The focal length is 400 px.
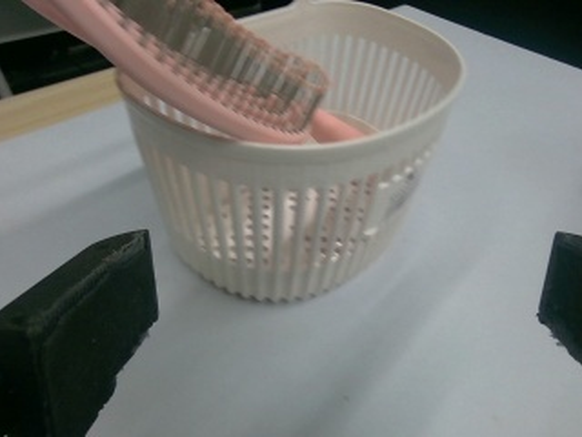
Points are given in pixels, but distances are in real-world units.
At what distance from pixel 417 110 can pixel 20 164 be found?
0.256m

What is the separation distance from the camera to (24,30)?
1396 millimetres

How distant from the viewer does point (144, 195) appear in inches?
9.99

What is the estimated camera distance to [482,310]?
20.8 centimetres

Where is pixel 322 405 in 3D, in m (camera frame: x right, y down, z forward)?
(0.014, 0.081, 0.171)

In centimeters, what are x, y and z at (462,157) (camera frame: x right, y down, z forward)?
(13.6, -4.8, 30.5)

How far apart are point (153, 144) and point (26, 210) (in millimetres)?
138

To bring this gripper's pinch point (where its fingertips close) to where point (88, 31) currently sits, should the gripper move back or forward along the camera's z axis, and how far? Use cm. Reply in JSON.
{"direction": "back", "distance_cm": 1.7}

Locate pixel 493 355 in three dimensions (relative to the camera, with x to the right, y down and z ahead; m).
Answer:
(0.101, 0.069, 0.190)

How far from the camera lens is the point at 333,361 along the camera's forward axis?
0.185m

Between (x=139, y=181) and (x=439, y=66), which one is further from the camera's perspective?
(x=139, y=181)

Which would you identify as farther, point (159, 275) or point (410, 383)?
point (159, 275)

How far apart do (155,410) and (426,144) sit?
0.160m

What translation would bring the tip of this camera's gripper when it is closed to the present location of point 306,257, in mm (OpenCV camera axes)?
(-9, 10, 64)

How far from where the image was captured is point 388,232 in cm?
20.4

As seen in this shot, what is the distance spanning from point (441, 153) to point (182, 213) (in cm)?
21.8

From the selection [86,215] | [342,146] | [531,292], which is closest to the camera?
[342,146]

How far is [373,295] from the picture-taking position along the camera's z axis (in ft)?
0.693

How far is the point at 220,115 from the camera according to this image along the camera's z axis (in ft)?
0.391

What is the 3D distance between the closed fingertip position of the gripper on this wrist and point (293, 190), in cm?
3.6

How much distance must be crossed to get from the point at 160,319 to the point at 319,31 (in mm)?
185

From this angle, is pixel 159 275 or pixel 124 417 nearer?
pixel 124 417

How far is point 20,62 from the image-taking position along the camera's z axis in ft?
5.637

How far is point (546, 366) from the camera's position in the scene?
188mm

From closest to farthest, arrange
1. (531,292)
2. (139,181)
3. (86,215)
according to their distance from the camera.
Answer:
(531,292), (86,215), (139,181)

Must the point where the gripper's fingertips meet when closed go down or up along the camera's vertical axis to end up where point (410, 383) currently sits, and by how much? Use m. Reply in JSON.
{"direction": "down", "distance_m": 0.069}
